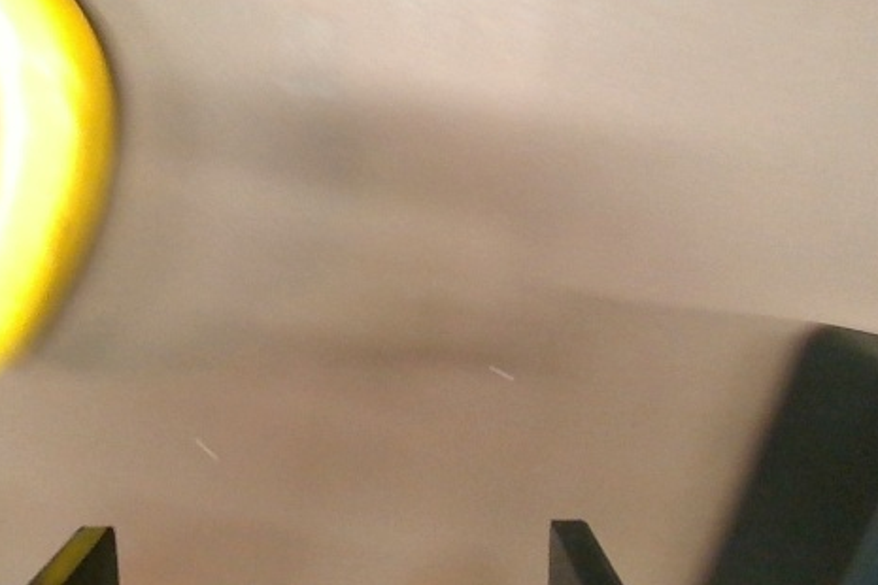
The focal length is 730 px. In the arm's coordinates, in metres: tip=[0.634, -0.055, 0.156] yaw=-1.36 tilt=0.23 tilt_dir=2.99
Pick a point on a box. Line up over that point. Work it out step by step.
Box: at (869, 502)
Going straight down, the gripper lands at: (391, 289)
Gap right in the image ≈ 0.167 m
Gap up in the image ≈ -0.046 m
Image right, in the arm's axes = (cos(yaw), sin(yaw)) = (cos(-1.36), sin(-1.36)) = (0.209, -0.978)
Image up, in the arm's axes = (-sin(yaw), cos(yaw)) = (0.978, 0.209)
Move = gap right × image right + gap up × image up = 0.167 × (0.209, -0.978) + (-0.046) × (0.978, 0.209) = (-0.010, -0.173) m
Target = tip + move = (0.634, -0.055) + (-0.010, -0.173) = (0.624, -0.228) m
Distance to move = √((-0.010)² + (-0.173)²) = 0.173 m
Already lined up (within 0.02 m)? 0.173 ≥ 0.02, so no
